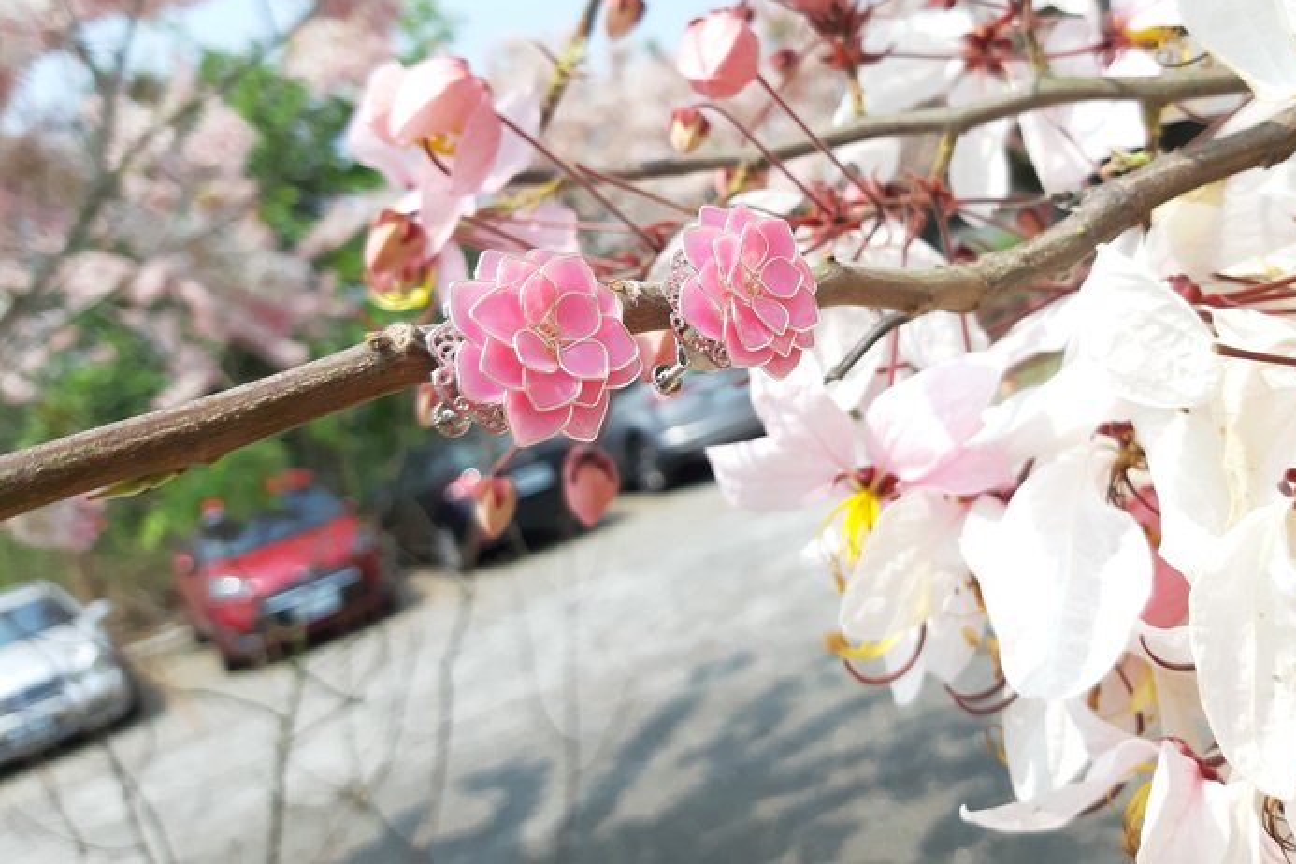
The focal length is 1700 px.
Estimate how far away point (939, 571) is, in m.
0.218
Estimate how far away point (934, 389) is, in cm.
21.0
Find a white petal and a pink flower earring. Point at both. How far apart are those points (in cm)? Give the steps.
White petal: at (1261, 649), depth ≈ 17.3 cm
Pink flower earring: at (530, 348), depth ≈ 15.9 cm
Offset across the image ≈ 7.9 cm
Depth offset = 17.3 - 15.9 = 1.4 cm
Straight-line distance = sqrt(offset across the image^2 + depth offset^2) = sqrt(7.9^2 + 1.4^2) = 8.0 cm
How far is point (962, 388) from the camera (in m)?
0.208
